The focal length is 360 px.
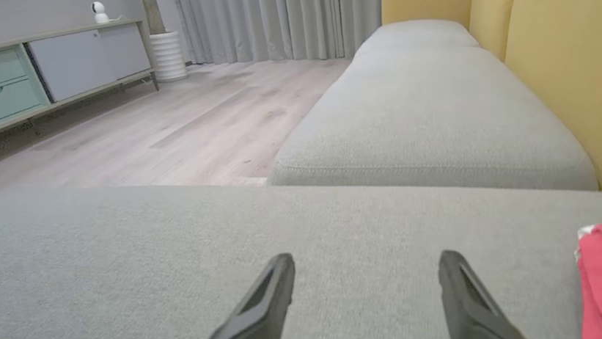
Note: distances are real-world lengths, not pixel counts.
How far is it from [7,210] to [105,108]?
2510 millimetres

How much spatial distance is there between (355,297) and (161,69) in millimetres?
3430

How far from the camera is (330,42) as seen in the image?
3.738 meters

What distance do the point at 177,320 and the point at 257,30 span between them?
12.887ft

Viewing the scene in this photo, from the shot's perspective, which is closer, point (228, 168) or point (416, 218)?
point (416, 218)

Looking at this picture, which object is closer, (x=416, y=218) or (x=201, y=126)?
(x=416, y=218)

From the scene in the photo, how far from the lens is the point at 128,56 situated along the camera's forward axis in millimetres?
2880

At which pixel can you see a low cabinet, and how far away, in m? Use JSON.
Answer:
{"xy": [2, 88], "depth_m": 2.066}

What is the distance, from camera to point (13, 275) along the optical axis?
1.180 ft

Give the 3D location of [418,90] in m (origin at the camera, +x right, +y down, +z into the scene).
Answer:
(0.262, -0.177, 0.819)

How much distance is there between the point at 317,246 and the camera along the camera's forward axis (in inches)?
12.58

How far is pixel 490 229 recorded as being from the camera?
12.24 inches

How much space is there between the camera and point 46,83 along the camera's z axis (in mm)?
2283

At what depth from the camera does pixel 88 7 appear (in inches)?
117.48

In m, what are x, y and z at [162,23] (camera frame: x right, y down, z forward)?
(-1.150, -1.216, 3.525)

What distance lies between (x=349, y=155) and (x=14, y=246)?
0.442 m

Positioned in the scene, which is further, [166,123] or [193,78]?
[193,78]

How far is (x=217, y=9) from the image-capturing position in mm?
3935
